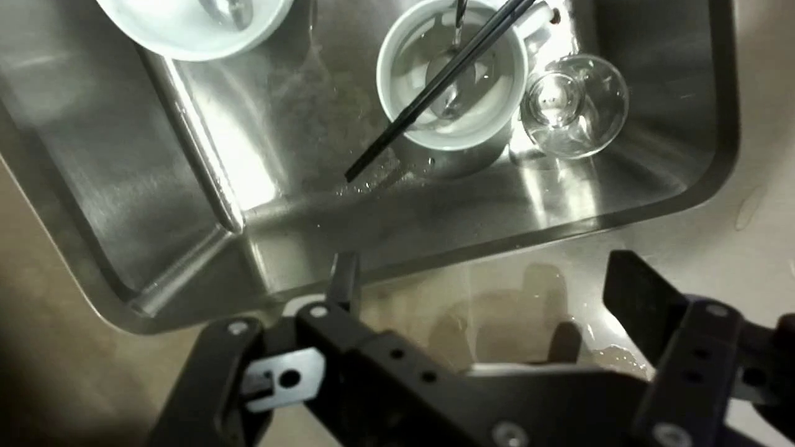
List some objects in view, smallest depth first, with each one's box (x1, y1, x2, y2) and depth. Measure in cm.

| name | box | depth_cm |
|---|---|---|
| black chopstick | [345, 0, 535, 183] | 31.2 |
| white mug | [376, 0, 554, 178] | 34.5 |
| white bowl | [97, 0, 293, 61] | 36.8 |
| metal spoon | [426, 0, 476, 119] | 39.8 |
| clear drinking glass | [520, 54, 629, 159] | 39.9 |
| stainless steel sink | [0, 0, 738, 333] | 40.9 |

